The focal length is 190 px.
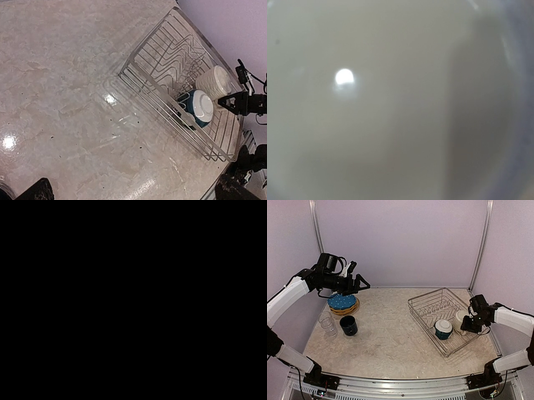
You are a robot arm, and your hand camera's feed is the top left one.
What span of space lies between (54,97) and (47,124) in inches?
2.34

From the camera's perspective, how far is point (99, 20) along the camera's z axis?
1.625 feet

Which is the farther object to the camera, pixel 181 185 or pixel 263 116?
pixel 263 116

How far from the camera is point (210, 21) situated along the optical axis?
0.765 metres

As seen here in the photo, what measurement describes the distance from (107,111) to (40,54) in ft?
0.640

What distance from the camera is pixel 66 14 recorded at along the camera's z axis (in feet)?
1.457

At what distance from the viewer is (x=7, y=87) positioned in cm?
32.0

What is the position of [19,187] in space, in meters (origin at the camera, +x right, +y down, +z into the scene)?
(-0.205, 0.160, 0.279)

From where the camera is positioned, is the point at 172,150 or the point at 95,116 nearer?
the point at 95,116

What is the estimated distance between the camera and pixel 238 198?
70 mm

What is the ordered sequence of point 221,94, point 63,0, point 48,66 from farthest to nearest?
point 221,94 > point 63,0 > point 48,66

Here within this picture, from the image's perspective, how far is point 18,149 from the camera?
0.300m

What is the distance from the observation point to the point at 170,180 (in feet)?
1.505

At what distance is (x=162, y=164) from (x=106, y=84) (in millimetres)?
244

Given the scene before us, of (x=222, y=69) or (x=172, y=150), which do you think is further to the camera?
(x=222, y=69)

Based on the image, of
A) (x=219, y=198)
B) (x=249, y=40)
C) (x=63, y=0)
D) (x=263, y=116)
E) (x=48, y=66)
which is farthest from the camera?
(x=263, y=116)

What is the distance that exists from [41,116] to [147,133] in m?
0.251

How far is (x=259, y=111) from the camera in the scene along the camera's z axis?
1.490 feet

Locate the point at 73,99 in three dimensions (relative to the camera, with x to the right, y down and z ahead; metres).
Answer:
(-0.126, 0.000, 0.392)

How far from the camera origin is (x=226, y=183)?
0.084 meters

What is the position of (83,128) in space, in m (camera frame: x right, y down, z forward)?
(-0.103, 0.059, 0.384)

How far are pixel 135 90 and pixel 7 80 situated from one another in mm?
304

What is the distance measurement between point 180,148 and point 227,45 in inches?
20.47
